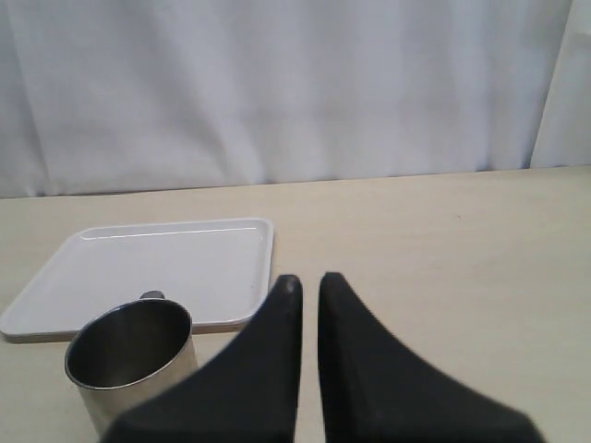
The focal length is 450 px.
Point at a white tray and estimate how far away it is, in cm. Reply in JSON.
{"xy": [210, 267], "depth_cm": 53.6}
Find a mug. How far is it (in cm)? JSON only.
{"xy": [134, 351], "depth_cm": 35.8}
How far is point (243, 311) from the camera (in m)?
0.460
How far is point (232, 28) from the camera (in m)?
0.618
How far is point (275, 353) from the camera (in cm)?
7.6
